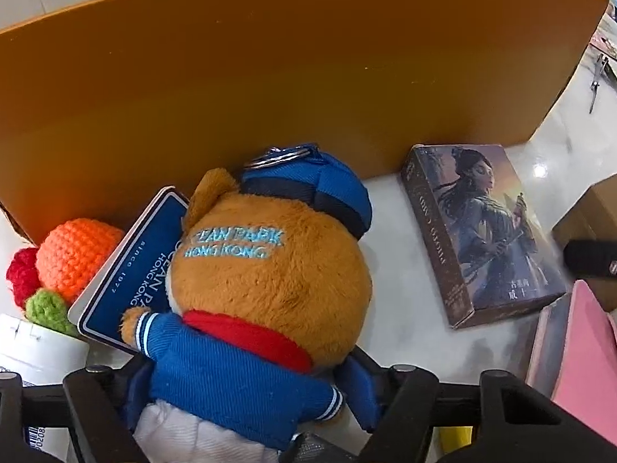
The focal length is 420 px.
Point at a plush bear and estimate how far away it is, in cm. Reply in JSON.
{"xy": [268, 278], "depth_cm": 11.6}
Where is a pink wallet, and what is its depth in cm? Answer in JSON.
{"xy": [583, 363], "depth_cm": 12.0}
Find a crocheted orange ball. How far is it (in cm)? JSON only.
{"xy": [76, 248], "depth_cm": 14.2}
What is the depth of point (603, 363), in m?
0.123
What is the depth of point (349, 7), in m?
0.113
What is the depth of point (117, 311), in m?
0.139
